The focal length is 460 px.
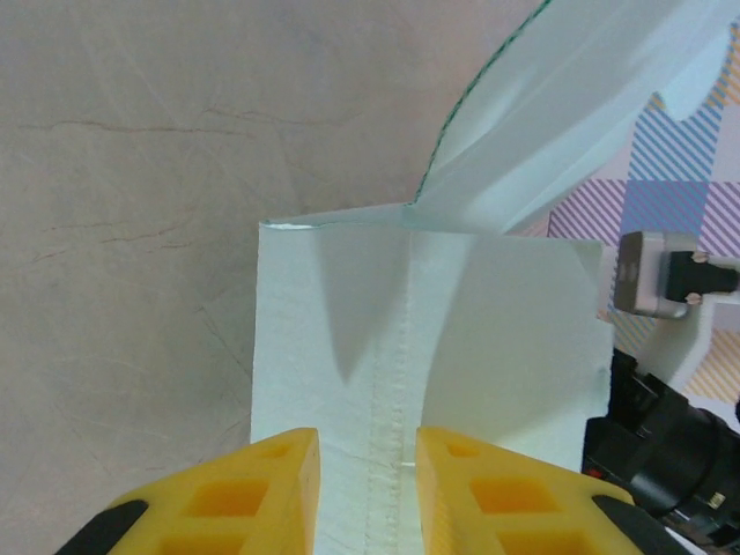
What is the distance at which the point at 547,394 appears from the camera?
11.4 cm

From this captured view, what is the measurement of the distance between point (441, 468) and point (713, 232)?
2.056 feet

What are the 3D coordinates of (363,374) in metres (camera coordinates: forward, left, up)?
(0.105, 0.000, -0.022)

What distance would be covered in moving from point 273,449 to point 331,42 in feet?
0.574

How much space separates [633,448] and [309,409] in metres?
0.149

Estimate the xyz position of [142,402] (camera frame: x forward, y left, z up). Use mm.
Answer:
(146, 71, -40)

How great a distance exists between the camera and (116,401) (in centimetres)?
13.8

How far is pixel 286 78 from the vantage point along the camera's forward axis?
0.176 m

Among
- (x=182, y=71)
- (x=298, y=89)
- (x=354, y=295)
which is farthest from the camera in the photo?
(x=298, y=89)

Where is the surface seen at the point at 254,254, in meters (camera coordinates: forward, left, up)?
(0.176, 0.042, 0.009)

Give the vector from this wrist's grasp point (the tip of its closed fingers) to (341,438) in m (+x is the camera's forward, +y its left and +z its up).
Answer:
(0.014, 0.006, -0.003)

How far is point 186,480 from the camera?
68 mm

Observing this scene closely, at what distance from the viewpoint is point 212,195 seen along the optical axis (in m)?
0.156

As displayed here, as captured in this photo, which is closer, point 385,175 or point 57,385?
point 57,385

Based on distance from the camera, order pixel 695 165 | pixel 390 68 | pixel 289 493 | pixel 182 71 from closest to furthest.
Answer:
pixel 289 493
pixel 182 71
pixel 390 68
pixel 695 165

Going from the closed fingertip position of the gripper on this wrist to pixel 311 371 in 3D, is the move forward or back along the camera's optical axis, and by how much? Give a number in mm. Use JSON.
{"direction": "forward", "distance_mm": 17}

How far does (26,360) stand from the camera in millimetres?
116

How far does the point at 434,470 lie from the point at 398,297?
0.131 feet

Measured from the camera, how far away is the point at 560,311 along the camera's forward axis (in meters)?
0.110

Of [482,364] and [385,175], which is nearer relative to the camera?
[482,364]

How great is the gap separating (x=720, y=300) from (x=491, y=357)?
0.503 feet

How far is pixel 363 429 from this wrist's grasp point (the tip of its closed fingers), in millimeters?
12

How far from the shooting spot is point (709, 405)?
1.807 ft

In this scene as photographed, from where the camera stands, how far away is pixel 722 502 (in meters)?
0.193

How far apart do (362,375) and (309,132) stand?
12.3 cm

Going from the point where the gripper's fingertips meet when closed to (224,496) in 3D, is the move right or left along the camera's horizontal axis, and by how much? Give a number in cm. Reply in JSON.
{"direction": "left", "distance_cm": 2.3}
